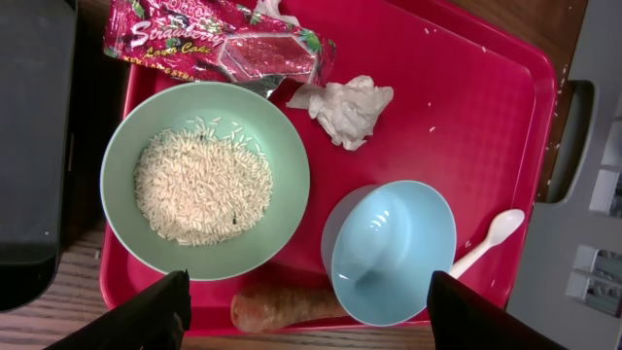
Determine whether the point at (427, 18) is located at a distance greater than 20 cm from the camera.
yes
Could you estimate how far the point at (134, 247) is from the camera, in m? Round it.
0.18 m
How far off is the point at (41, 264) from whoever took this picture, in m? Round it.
0.19 m
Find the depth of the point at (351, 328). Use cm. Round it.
28 cm
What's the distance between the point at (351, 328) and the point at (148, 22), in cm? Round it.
28 cm
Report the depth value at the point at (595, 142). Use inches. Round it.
13 in
